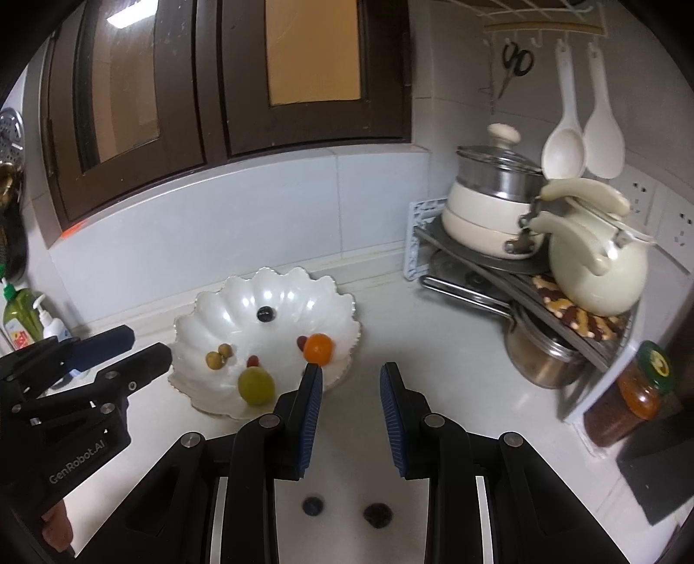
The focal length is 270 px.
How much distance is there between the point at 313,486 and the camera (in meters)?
0.241

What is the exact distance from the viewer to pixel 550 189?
247 mm

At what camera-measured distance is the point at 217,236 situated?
0.401m

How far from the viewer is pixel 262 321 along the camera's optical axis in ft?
1.433

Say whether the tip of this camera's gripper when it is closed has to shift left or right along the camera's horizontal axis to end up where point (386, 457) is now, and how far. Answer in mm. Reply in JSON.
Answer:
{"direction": "right", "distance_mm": 39}

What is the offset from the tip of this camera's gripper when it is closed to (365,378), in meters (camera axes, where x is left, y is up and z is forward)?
(-0.018, -0.076, 0.231)

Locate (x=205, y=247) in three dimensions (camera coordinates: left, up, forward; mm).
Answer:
(249, 87, 404)

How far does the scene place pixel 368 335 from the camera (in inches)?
16.81

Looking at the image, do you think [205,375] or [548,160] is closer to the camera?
[548,160]

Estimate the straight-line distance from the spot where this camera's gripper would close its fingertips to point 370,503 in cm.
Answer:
20.8

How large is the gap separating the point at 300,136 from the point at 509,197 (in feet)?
1.181

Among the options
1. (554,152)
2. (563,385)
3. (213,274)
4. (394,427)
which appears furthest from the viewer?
(213,274)

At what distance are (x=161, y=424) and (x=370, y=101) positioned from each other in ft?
2.135

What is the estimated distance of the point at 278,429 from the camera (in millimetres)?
75

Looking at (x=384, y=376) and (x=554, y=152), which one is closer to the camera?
(x=384, y=376)

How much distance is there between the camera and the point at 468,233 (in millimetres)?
352

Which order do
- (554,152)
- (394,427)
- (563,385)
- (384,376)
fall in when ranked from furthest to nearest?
(563,385) > (554,152) > (384,376) > (394,427)

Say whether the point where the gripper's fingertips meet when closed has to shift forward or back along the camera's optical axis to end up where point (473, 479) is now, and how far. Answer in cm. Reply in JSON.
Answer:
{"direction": "back", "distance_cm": 7.8}

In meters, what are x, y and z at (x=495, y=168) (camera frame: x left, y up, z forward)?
(-0.192, 0.173, 0.290)

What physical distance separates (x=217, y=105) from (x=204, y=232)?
0.227m

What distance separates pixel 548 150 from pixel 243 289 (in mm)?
534

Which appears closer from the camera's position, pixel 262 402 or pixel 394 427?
pixel 394 427

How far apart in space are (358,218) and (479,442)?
1.494 feet

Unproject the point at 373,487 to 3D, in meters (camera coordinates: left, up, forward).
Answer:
(-0.024, -0.208, 0.240)

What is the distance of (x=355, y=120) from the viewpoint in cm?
42.6

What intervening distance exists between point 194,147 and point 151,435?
46.7 cm

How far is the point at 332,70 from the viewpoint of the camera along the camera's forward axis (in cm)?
36.3
